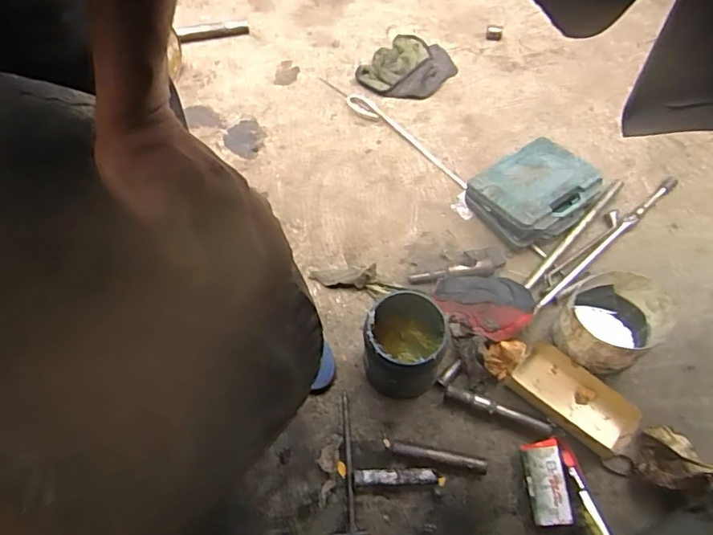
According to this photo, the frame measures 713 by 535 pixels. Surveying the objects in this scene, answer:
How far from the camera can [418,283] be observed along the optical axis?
1.048 metres

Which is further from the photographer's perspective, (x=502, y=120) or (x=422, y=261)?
(x=502, y=120)

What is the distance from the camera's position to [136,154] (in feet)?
1.065

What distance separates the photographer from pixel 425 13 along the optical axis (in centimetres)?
142.4

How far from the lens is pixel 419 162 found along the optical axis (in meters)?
1.211

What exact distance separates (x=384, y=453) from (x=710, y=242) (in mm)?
848

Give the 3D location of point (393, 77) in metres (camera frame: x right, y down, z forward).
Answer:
(0.088, -0.459, 1.293)

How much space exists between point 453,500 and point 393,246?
490 millimetres

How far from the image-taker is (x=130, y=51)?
1.016 feet

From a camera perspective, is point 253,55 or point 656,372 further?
point 253,55

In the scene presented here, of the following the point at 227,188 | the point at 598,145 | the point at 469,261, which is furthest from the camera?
the point at 598,145

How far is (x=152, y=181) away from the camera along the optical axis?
1.063 feet

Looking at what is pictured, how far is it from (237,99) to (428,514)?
98.6 centimetres

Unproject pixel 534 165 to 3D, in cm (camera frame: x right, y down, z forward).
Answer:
(37.1, -21.2, 111.6)

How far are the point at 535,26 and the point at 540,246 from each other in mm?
722

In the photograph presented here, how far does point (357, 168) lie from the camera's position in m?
1.196

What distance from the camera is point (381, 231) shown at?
112.0cm

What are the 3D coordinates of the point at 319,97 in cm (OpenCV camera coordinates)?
(-8.9, -41.4, 130.6)

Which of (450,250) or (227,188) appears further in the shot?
(450,250)

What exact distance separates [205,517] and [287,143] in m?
0.783

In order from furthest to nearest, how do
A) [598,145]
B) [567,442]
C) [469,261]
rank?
[598,145] → [469,261] → [567,442]

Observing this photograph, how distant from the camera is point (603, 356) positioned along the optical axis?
879 mm

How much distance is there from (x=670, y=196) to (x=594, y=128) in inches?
9.55
